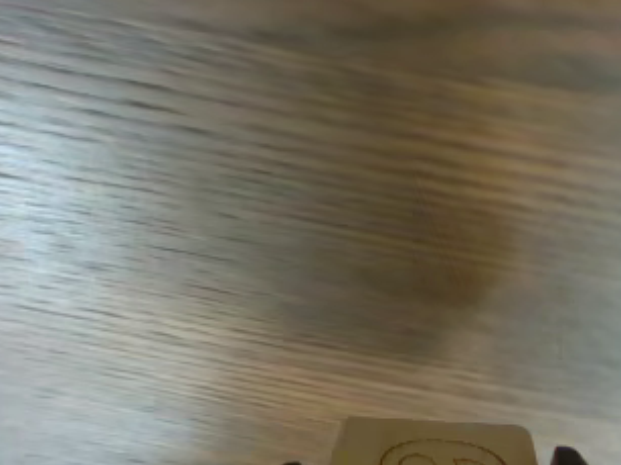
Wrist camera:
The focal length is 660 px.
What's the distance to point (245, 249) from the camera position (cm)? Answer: about 11.1 centimetres
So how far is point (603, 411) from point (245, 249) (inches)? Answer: about 2.8 inches
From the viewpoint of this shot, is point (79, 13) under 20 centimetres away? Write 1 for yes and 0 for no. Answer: 1
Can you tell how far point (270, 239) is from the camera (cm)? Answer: about 10.9 centimetres
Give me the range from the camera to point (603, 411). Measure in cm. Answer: about 11.2 centimetres
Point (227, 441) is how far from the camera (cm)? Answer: about 14.6 centimetres
